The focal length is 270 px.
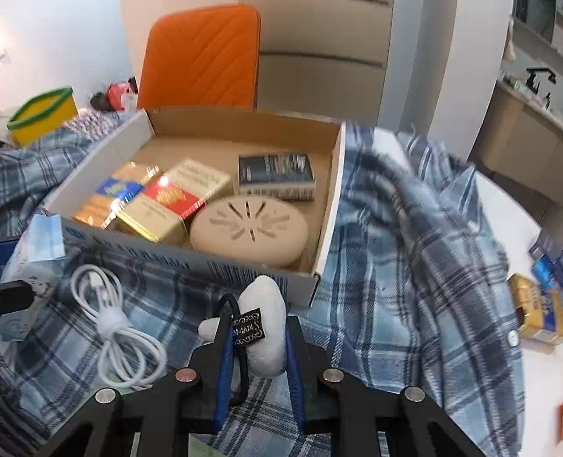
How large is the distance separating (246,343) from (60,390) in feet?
0.488

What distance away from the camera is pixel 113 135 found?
0.797ft

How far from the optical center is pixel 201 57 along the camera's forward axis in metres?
0.502

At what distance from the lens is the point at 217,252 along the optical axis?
151mm

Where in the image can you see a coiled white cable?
[119, 331]

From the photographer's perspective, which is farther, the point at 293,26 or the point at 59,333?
the point at 293,26

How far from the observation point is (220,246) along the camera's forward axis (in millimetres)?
155

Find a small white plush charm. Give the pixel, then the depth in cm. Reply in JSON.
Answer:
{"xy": [269, 330], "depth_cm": 9.9}

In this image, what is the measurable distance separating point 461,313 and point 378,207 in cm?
11.3

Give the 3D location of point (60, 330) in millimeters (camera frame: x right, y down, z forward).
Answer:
(-164, 72, 139)

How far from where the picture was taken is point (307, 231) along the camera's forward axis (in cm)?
17.8

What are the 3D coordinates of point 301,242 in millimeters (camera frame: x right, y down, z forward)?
(13, 9, 167)

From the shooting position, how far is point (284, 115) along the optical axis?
0.261m

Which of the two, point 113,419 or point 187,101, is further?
point 187,101

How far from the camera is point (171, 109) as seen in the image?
0.278m

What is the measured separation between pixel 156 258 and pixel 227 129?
181 millimetres

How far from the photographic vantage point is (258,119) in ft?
0.884

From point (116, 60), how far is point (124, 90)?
0.715 metres

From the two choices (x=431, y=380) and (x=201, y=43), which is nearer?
(x=431, y=380)
